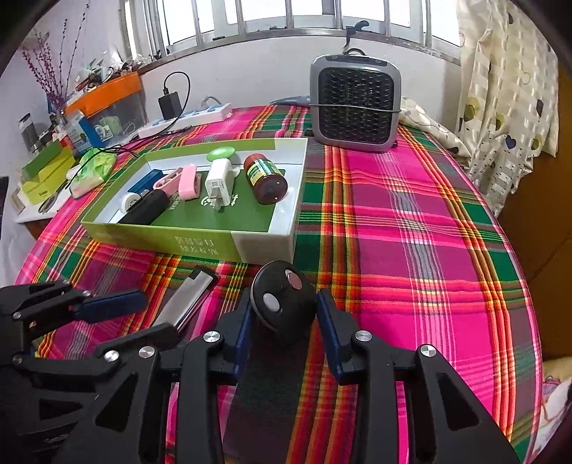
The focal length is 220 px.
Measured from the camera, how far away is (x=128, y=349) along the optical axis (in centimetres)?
8.3

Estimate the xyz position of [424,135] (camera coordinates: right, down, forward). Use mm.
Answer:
(279, -207, 335)

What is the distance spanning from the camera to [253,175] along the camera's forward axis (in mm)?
191

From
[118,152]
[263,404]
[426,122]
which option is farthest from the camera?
[118,152]

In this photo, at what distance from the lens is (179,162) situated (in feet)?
0.871

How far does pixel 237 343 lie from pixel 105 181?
42.4 centimetres

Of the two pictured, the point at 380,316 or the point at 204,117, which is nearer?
the point at 380,316

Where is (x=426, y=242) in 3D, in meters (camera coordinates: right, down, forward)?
(0.122, 0.003, 0.161)

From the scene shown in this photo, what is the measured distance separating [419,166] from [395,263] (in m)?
0.181

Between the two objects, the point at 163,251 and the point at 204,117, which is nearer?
the point at 163,251

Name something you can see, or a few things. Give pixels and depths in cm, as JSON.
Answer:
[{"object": "plaid tablecloth", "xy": [411, 221], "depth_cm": 17.8}, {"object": "round black key fob", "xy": [282, 302], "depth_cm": 10.6}]

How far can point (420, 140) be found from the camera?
1.023 feet

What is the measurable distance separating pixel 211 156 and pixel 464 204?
299mm

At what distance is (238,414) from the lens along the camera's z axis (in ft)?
0.305

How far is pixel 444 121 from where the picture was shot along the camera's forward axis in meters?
0.503

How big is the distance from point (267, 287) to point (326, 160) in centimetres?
20.2

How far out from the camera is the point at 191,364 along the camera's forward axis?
2.41 inches

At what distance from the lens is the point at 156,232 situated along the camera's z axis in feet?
0.497
